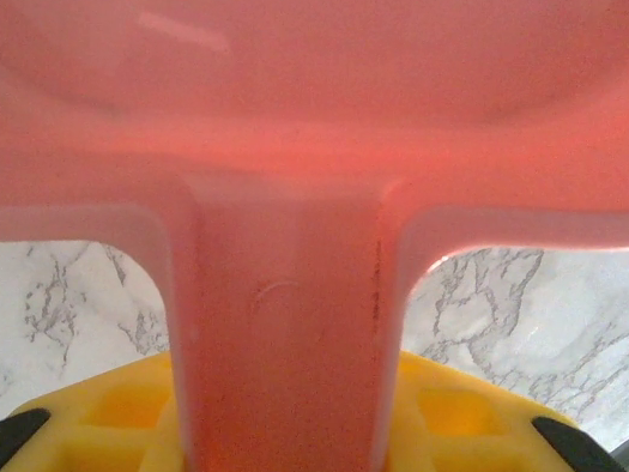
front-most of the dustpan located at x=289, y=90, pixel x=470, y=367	the dustpan located at x=289, y=90
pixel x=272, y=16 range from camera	7.7 cm
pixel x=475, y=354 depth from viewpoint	15.2 cm
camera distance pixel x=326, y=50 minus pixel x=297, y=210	2.7 cm
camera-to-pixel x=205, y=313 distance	5.5 cm
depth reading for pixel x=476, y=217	5.0 cm
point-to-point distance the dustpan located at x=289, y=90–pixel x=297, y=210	3.7 cm
